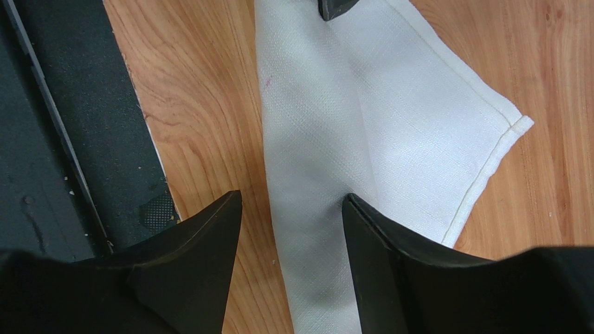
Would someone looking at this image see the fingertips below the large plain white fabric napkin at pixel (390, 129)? Yes.
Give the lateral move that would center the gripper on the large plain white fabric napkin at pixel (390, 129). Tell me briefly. Probably 59mm to the right.
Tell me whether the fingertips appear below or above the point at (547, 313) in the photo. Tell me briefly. The fingertips appear above the point at (547, 313) in the photo.
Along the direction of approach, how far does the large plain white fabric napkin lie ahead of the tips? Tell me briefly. 49mm more.
